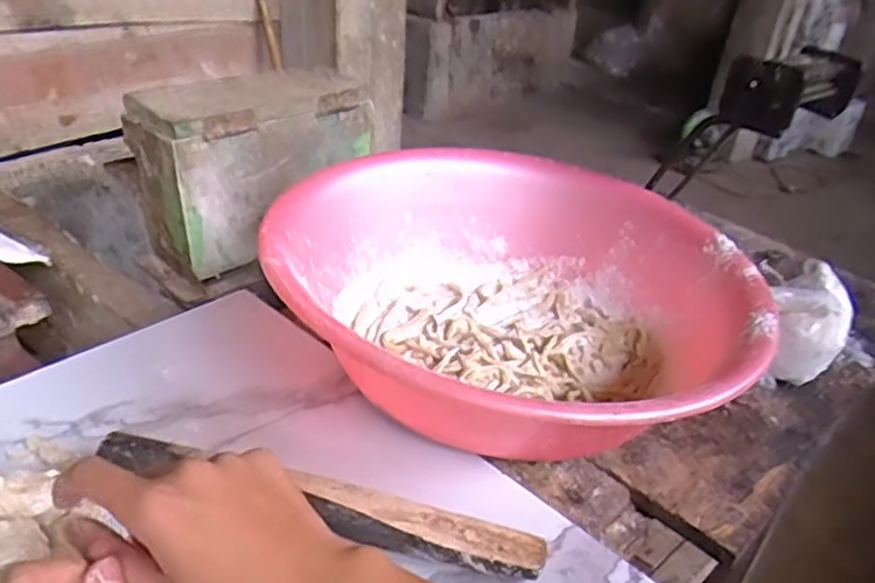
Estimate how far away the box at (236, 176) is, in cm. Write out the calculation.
Edge pixels: (124, 140), (373, 140)
Physical size ≈ 38.3 cm
Apparent size = 373 − 124 = 249 px
Focal length ≈ 690 px
Distance = focal length × physical size / apparent size = 690 × 38.3 / 249 = 106.1 cm
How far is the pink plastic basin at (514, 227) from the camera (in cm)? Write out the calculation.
Edge pixels: (258, 230), (773, 359)
Physical size ≈ 46.9 cm
Apparent size = √((773 − 258)² + (359 − 230)²) = 531 px
Distance = focal length × physical size / apparent size = 690 × 46.9 / 531 = 60.9 cm
